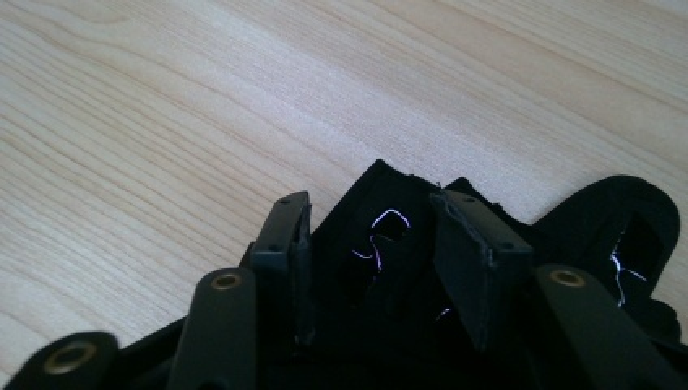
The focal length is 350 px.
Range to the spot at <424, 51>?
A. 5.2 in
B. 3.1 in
A
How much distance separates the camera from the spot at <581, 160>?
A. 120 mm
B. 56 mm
A
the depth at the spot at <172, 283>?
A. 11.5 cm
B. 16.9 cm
A
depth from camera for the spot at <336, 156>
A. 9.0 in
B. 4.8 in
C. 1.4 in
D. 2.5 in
B
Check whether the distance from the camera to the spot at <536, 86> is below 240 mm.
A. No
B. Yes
B
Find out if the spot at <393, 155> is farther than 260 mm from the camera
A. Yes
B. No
B
